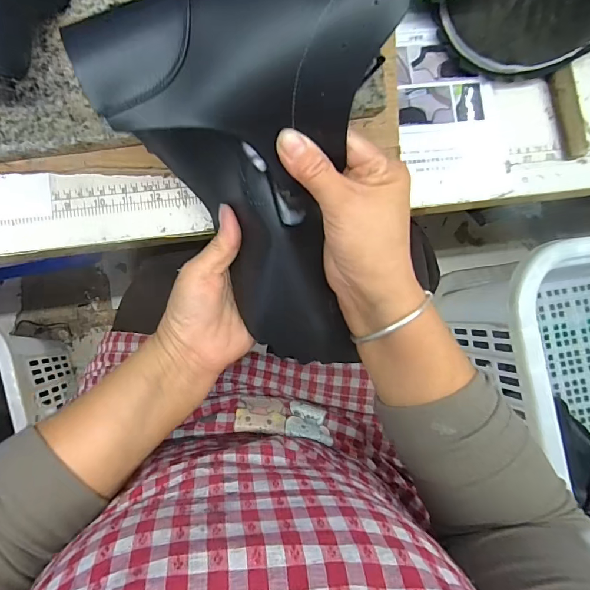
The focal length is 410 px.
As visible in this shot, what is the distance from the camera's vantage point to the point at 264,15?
0.735 feet

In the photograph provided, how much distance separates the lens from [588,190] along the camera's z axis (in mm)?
463

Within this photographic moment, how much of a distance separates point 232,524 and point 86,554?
0.241 ft

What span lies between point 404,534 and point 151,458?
0.202 meters

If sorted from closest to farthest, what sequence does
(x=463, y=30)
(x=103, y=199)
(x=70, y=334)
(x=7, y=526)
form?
(x=7, y=526) < (x=103, y=199) < (x=463, y=30) < (x=70, y=334)

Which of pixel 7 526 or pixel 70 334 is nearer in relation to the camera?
pixel 7 526

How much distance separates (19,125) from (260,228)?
235 mm

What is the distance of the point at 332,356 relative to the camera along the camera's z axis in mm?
332

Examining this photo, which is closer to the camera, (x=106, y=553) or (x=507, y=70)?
(x=106, y=553)

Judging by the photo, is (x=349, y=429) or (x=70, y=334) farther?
(x=70, y=334)

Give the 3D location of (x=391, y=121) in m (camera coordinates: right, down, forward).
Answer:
(0.095, -0.174, 0.407)

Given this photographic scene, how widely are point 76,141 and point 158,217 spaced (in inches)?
3.70

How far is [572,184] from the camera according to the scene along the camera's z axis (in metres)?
0.439

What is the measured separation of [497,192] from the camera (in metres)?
0.422

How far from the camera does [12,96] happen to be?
13.02 inches

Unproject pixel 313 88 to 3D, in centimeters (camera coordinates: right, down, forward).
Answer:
(1.0, -11.9, 23.0)

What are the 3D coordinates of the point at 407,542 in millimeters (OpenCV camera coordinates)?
(58, 129, 222)

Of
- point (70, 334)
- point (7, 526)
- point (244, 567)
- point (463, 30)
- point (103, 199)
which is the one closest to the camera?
point (244, 567)

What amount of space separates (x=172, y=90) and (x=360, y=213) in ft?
0.447

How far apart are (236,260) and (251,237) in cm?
2.5

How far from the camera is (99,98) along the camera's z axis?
229mm

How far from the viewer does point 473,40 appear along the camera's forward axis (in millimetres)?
406

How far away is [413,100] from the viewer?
0.417 meters
